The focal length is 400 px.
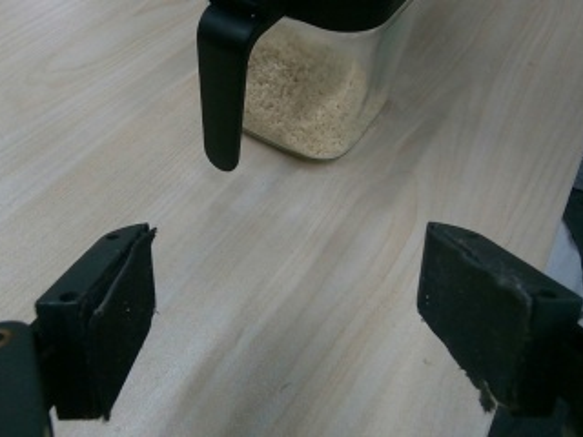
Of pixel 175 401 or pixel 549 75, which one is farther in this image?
pixel 549 75

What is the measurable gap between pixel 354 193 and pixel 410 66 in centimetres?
10.2

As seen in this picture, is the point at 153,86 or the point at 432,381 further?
the point at 153,86

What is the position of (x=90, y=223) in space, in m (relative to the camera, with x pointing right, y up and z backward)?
(-0.086, -0.002, -0.161)

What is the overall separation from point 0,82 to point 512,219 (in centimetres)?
26.8

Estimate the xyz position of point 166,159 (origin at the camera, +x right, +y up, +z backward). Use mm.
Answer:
(-59, 28, -183)

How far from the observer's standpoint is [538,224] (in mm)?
177

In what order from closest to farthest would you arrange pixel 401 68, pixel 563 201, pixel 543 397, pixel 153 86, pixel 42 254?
pixel 543 397 → pixel 42 254 → pixel 563 201 → pixel 153 86 → pixel 401 68

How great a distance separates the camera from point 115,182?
0.567 ft

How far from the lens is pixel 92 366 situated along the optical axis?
65mm

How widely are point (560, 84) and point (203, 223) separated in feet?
0.694

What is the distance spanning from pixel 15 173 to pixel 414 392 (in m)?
0.189

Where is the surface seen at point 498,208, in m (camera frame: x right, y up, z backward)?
(0.089, 0.004, -0.180)

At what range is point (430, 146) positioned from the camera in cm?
19.8

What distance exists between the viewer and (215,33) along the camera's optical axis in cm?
11.7

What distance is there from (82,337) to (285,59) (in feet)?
0.423

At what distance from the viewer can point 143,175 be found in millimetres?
176

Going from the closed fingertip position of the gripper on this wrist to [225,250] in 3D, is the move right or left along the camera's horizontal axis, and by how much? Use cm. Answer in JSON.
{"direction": "left", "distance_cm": 2.7}

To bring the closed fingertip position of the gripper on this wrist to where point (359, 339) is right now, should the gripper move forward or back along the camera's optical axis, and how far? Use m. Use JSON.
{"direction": "forward", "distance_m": 0.030}

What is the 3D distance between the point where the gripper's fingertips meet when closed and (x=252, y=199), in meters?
0.064

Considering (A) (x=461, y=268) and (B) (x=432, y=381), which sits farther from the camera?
(B) (x=432, y=381)

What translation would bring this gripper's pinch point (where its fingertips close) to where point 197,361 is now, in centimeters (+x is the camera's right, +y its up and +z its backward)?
(-3.2, -4.2, -2.0)

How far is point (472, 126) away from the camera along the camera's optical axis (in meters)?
0.208

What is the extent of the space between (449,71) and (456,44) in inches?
1.14

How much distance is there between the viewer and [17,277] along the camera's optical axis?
145mm

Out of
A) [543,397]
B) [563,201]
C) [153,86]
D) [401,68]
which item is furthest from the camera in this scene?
[401,68]

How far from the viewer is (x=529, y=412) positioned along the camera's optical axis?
2.81 inches
